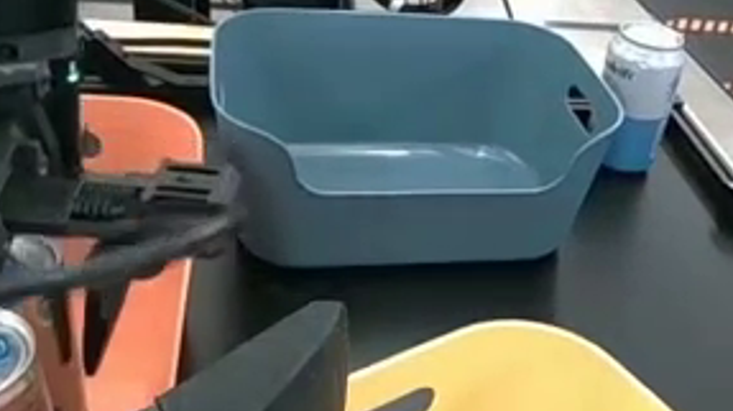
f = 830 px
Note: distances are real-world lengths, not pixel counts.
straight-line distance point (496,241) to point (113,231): 34.6 cm
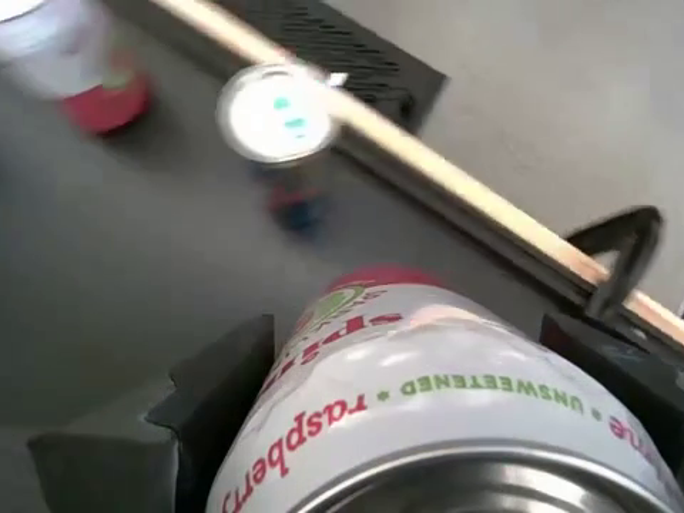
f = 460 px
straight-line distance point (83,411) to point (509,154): 114.7 cm
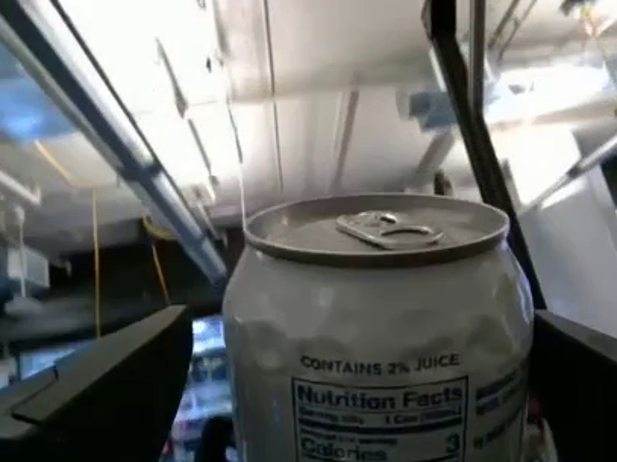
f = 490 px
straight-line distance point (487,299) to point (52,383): 6.6 cm
